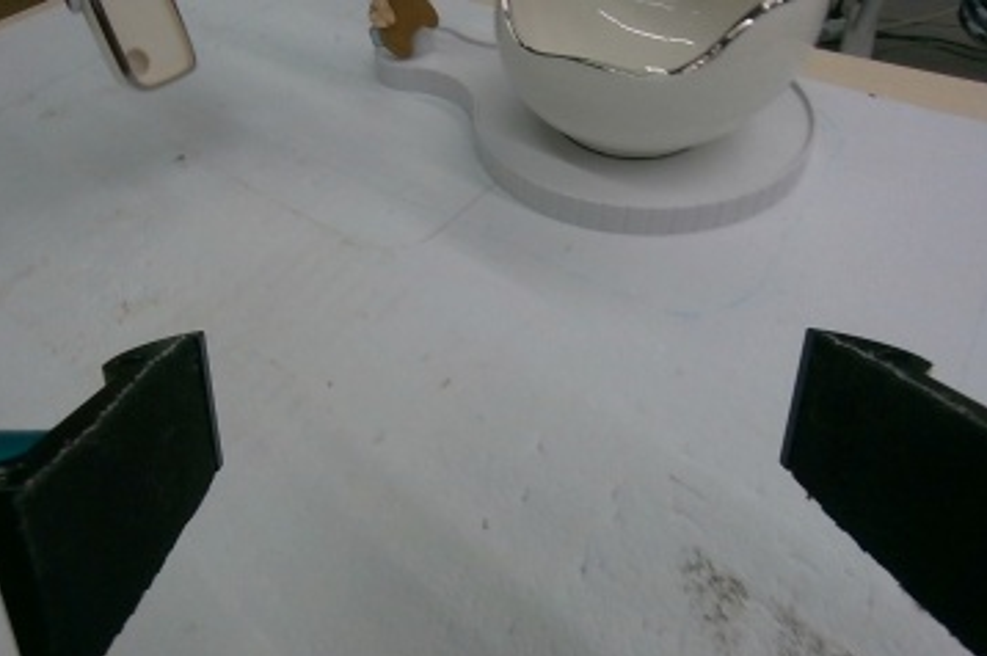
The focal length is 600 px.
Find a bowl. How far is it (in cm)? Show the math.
Location: (643, 75)
Edge pixels: (508, 78), (792, 78)
Size in pixels = 792 - 508 = 284 px
Real size ≈ 11.3 cm
Distance from the camera = focal length · real size / size in pixels = 600 · 11.3 / 284 = 23.9 cm
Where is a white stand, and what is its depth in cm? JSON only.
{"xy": [693, 191], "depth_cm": 26.1}
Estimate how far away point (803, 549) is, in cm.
17.5
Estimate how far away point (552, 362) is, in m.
0.226
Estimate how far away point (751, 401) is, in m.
0.208
